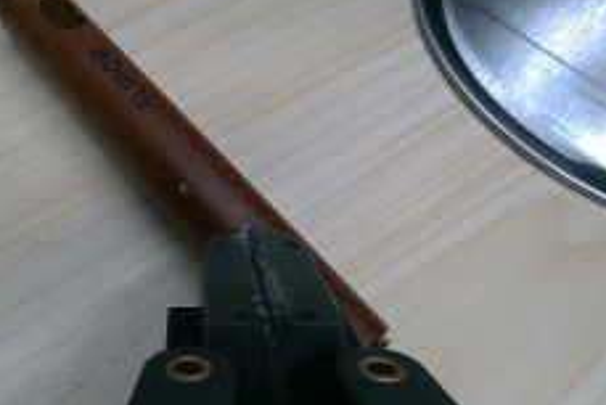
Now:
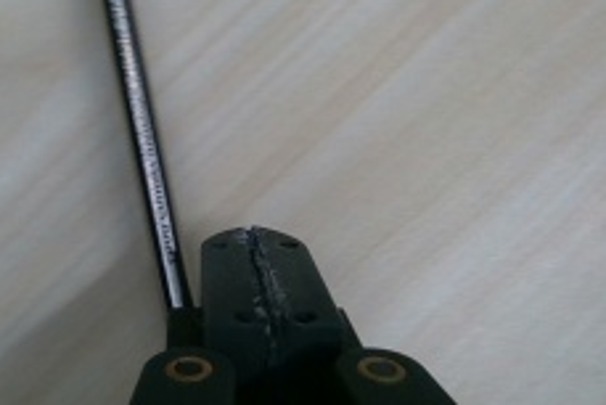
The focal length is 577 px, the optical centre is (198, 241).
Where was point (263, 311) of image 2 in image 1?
on the gripper
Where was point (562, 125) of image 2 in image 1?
out of view
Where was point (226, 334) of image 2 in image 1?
on the gripper
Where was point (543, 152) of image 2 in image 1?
out of view
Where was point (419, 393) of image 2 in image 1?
on the gripper
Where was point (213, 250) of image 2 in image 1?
on the gripper
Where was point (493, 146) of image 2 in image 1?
out of view
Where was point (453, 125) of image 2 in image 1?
out of view
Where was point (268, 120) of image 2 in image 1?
out of view
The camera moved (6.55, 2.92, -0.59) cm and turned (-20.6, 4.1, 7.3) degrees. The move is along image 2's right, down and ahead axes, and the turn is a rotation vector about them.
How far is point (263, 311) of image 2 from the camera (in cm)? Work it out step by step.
In image 1: it moves with the camera, so can't triangulate
Depth ≈ 7.9 cm
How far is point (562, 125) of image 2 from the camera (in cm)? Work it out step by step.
In image 1: out of view, so can't triangulate
Depth ≈ 13.2 cm
